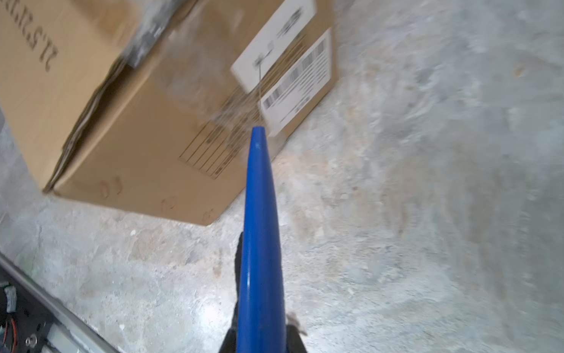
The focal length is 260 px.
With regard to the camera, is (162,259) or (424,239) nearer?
(424,239)

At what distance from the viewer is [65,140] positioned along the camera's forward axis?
4.84 inches

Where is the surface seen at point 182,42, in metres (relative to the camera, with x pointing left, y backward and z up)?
(0.050, -0.128, 0.062)

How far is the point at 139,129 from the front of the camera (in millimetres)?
139

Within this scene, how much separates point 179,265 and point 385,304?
0.226m

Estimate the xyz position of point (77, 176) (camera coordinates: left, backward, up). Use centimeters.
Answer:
(11.2, -12.9, 0.0)

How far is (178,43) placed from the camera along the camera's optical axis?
12.7cm

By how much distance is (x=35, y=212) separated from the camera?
38.5cm

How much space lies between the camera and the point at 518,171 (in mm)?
239

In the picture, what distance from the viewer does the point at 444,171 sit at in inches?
9.95

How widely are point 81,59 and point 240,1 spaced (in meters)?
0.087

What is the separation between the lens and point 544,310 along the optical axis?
21.1cm

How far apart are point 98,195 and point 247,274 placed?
126 millimetres

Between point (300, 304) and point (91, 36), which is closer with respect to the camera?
point (91, 36)

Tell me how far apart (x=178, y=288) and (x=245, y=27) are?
0.878ft

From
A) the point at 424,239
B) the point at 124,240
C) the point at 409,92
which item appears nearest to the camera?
the point at 424,239

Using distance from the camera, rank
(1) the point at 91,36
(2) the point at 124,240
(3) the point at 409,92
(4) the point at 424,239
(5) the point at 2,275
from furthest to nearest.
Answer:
(5) the point at 2,275 → (2) the point at 124,240 → (3) the point at 409,92 → (4) the point at 424,239 → (1) the point at 91,36

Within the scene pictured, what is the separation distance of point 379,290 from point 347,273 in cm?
3.0

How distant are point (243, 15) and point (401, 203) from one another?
203 millimetres

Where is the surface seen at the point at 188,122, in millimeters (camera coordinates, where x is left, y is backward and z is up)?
(61, -164, 32)

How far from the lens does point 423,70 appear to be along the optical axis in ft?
0.923

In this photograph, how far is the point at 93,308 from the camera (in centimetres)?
31.1

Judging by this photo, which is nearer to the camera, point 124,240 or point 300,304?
point 300,304
